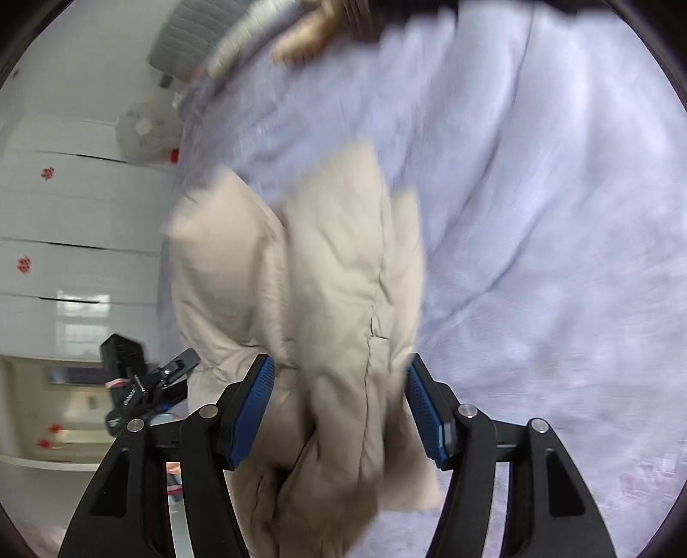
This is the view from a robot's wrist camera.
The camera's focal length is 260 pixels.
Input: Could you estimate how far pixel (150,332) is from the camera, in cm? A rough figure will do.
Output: 139cm
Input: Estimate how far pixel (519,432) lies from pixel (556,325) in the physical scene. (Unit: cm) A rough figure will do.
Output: 11cm
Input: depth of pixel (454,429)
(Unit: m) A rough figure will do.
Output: 0.07m
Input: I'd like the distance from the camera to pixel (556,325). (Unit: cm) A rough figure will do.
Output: 13cm
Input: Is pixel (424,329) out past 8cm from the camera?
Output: yes
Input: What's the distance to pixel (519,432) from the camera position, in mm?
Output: 64mm
